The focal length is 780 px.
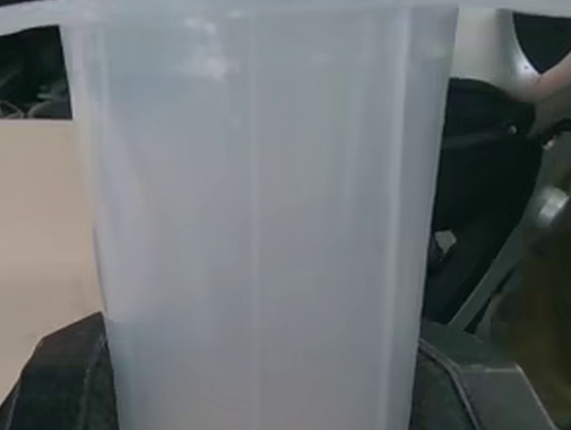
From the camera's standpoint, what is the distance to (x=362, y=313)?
7.4 centimetres

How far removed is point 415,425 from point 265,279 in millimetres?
25

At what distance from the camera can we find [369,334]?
7.5 centimetres

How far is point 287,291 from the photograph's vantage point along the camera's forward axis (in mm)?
73

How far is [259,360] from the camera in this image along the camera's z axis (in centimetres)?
7.4

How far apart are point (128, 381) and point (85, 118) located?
0.028m

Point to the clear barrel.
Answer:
(256, 330)

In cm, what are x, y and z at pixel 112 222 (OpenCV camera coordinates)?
(-1.7, 0.1, 7.5)

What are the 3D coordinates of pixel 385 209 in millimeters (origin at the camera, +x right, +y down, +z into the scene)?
(9, 0, 73)

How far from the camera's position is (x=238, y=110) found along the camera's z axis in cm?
6.9

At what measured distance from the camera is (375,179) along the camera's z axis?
0.072 metres

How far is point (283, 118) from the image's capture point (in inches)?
2.71

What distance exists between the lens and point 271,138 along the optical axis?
0.069m

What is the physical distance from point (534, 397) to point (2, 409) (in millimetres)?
50
